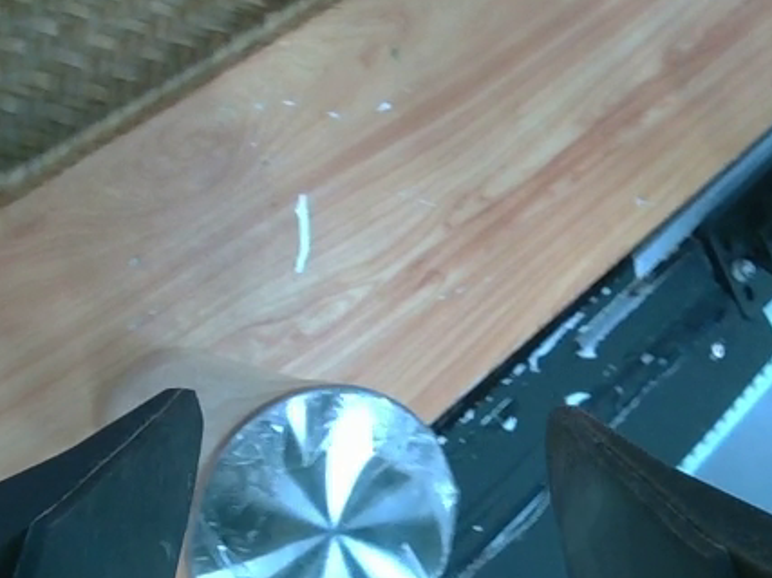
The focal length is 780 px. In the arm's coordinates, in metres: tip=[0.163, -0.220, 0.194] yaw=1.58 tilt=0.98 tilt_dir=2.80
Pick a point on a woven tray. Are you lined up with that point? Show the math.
Woven tray: at (15, 2)
Where the gripper would land if lowered vertically: (303, 391)
Gap right in the picture: about -0.058 m
Gap up in the picture: about 0.132 m
Picture right, in the arm's axes = (cos(yaw), sin(yaw)) = (cos(1.58), sin(1.58)) = (-0.009, 1.000)
Picture up, in the arm's axes = (-sin(yaw), cos(yaw)) = (-1.000, -0.009)
Move = gap right * picture right + gap up * picture up = -0.058 * (-0.009, 1.000) + 0.132 * (-1.000, -0.009) = (-0.131, -0.059) m
Target = tip + move = (0.163, -0.220) + (-0.131, -0.059) = (0.032, -0.279) m
Length of the move = sqrt((-0.131)^2 + (-0.059)^2) = 0.144 m
Lined up (within 0.02 m)? 0.144 >= 0.02, so no
